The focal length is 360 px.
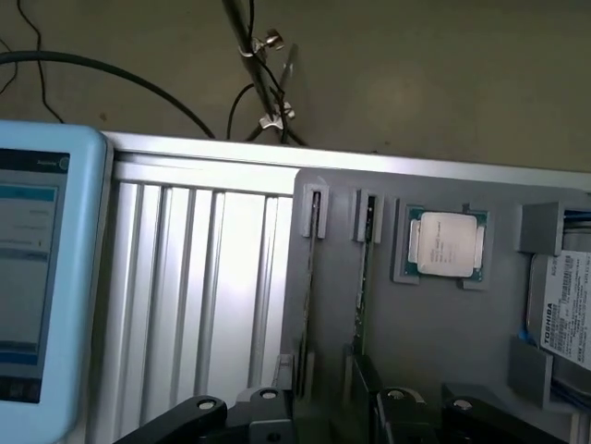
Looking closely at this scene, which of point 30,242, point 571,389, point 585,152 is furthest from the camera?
point 585,152

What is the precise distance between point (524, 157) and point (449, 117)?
256mm

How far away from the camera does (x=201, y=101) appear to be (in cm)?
110.9

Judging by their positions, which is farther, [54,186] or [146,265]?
[146,265]

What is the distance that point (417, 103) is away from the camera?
110.0 centimetres

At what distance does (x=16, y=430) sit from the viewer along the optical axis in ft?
0.749

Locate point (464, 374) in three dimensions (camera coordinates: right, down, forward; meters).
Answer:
(0.120, 0.104, 0.253)

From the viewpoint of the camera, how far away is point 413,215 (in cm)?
24.6

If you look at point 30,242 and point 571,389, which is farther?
point 30,242

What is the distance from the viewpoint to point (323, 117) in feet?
3.618

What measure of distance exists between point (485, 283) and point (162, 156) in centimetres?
24.7

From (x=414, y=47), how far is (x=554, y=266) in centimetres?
107.2

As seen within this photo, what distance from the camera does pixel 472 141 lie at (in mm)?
1091

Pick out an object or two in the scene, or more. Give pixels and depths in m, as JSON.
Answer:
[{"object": "grey parts tray", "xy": [434, 342], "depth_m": 0.254}, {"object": "CPU", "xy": [447, 246], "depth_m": 0.242}, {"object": "Toshiba hard drive", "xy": [564, 309], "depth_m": 0.210}, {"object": "light blue teach pendant", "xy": [41, 277], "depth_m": 0.238}, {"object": "ribbed aluminium table", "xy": [199, 286], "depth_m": 0.270}]

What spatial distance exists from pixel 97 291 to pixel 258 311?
0.399ft

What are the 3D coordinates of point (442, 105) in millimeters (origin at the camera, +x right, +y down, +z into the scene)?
(450, -366, 1098)

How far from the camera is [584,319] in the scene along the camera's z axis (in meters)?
0.196

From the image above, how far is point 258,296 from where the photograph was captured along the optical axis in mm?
271
